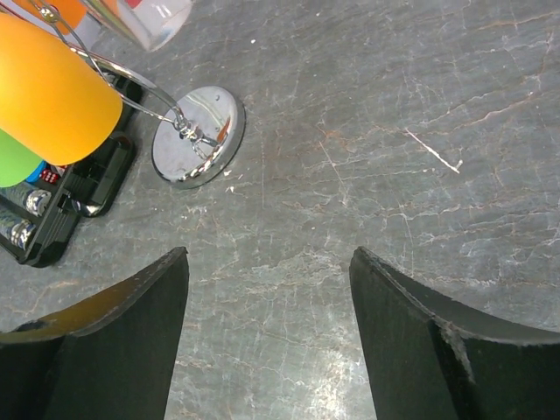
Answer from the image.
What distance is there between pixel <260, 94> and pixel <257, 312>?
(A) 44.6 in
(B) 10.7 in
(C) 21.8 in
B
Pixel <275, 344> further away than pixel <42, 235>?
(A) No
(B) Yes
A
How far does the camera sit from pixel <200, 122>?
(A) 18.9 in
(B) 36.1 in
A
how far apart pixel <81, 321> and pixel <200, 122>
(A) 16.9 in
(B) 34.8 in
A
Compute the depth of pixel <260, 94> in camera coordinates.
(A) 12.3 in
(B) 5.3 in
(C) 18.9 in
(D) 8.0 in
C
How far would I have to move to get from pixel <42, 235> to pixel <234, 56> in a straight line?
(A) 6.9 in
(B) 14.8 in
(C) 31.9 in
B
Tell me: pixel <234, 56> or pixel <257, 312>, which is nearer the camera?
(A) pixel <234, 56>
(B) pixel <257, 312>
B
